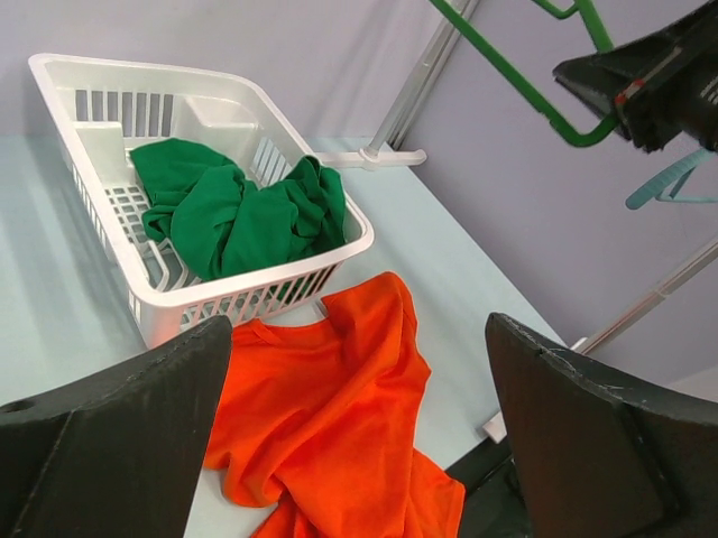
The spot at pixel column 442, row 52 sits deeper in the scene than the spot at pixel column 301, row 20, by 9 inches.
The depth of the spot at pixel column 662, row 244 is 30 inches.
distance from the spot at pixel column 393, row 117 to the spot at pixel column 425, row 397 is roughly 23 inches
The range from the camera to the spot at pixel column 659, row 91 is 12 inches.
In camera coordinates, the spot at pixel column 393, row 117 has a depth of 36 inches.
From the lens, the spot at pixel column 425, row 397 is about 25 inches away.
